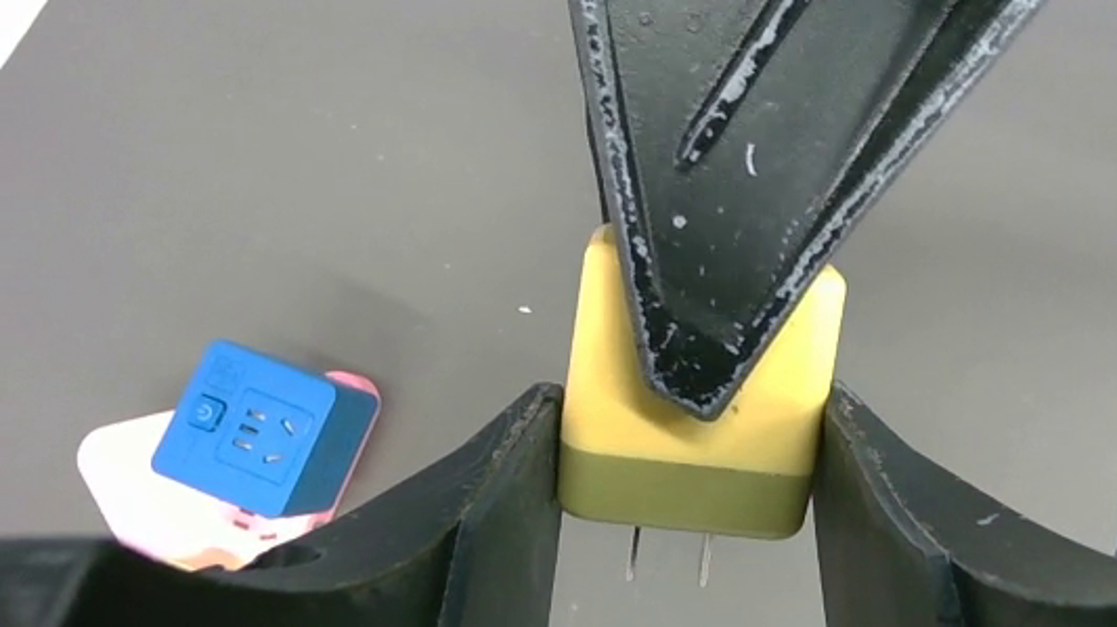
- If the blue plastic cube at (267, 433) were put where the yellow plug at (640, 462) is and the yellow plug at (640, 462) where the blue plastic cube at (267, 433) is, would the yellow plug at (640, 462) be moving away from the camera?
A. no B. yes
- B
- Would pulling the blue plastic cube at (267, 433) toward the yellow plug at (640, 462) mean dragging it to the right in the image?
A. no B. yes
- B
- Sweeping your eyes across from the left edge, would the blue plastic cube at (267, 433) be seen before or after the midpoint?
A. after B. before
- B
